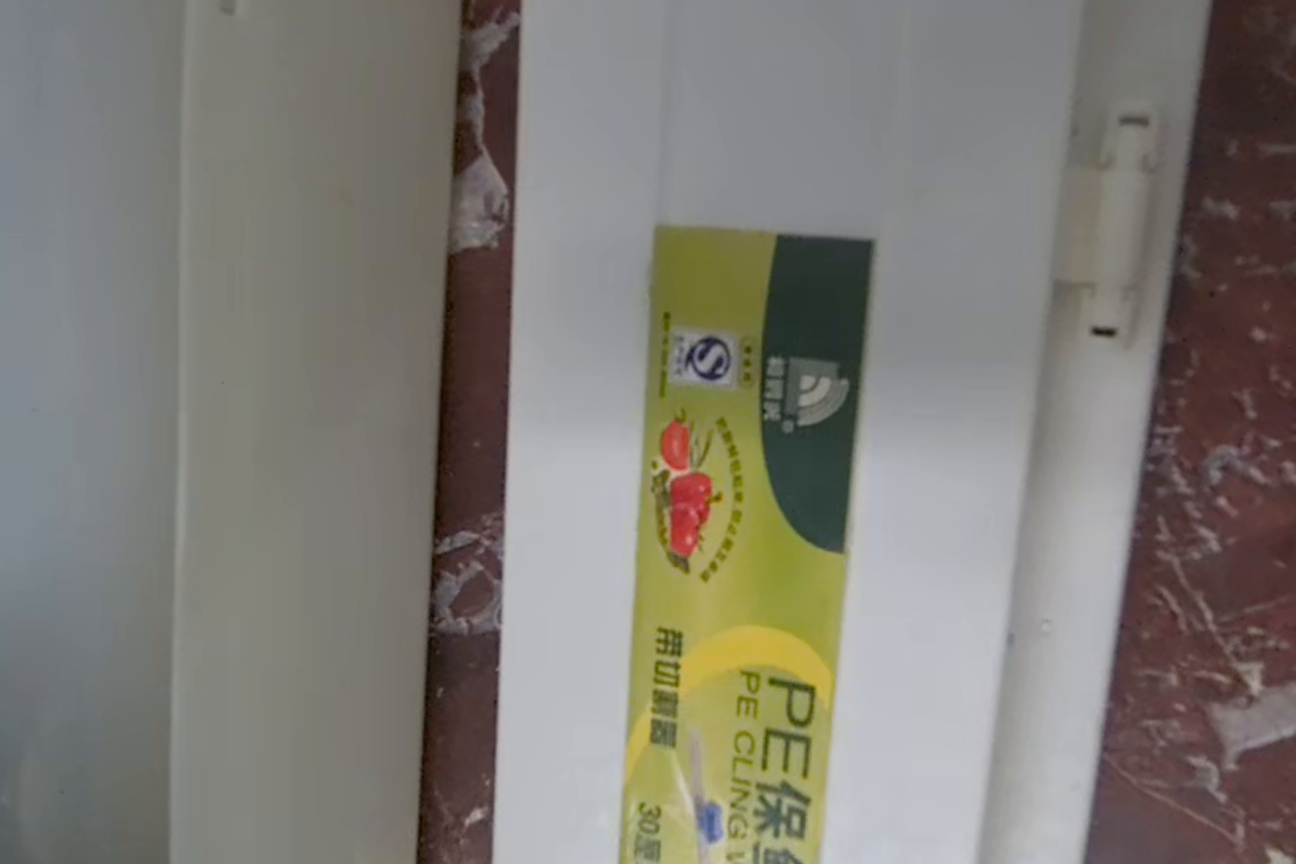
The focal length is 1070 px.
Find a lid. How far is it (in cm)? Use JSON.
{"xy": [975, 211], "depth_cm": 13.5}
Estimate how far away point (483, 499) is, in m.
0.20
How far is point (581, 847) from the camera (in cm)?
16.5
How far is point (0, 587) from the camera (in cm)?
15.4
